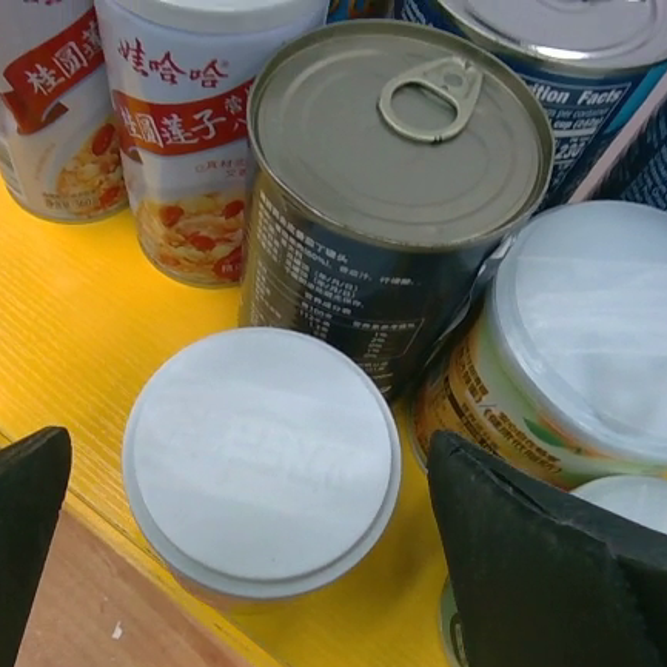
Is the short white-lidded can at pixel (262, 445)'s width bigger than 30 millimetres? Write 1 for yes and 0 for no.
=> 1
